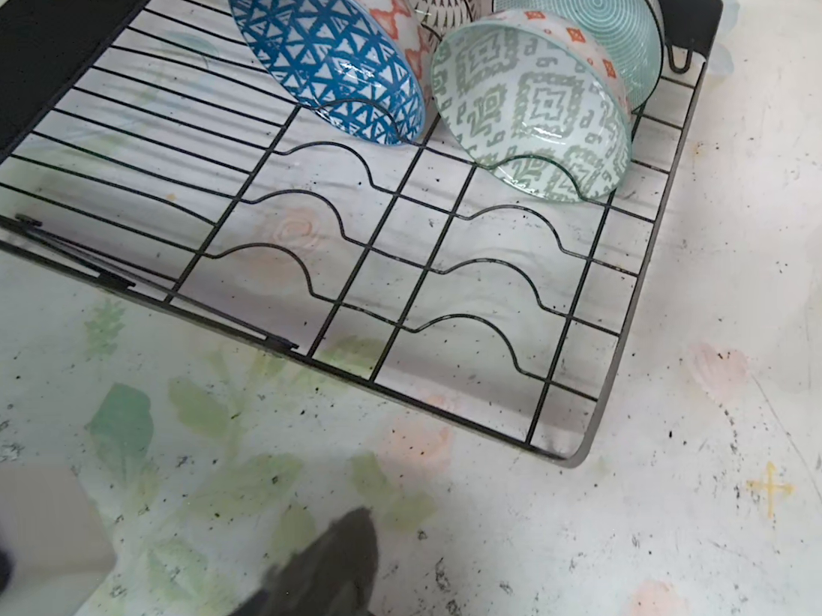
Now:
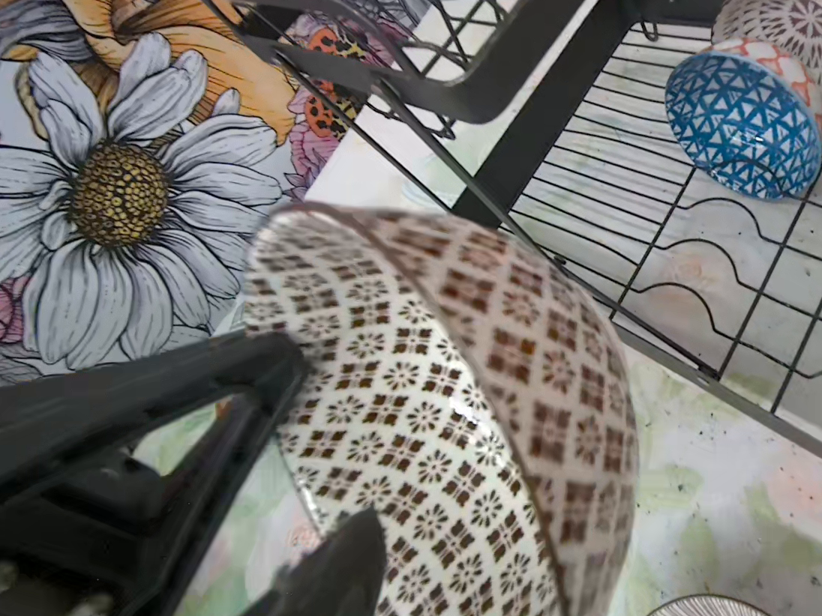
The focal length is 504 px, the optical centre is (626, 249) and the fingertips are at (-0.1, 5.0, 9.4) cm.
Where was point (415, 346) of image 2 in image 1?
out of view
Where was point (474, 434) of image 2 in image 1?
out of view
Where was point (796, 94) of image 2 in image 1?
[379, 24]
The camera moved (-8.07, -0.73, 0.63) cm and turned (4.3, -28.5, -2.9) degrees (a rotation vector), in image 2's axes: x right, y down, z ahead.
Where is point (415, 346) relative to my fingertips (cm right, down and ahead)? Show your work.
Match in image 1: out of view, so can't triangulate
Depth ≈ 15.3 cm
Right of the camera ≈ -6.4 cm
Down from the camera ≈ 2.7 cm
From the fingertips = (right, down, depth) − fingertips = (-6.4, 2.7, 15.3) − (-0.1, 5.0, 9.4) = (-6.3, -2.3, 5.9) cm
Between the fingers? no
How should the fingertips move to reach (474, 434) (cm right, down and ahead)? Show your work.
Match in image 1: out of view, so can't triangulate
Depth ≈ 15.9 cm
Right of the camera ≈ -4.8 cm
Down from the camera ≈ 5.4 cm
From the fingertips = (right, down, depth) − fingertips = (-4.8, 5.4, 15.9) − (-0.1, 5.0, 9.4) = (-4.7, 0.4, 6.5) cm
Between the fingers? no
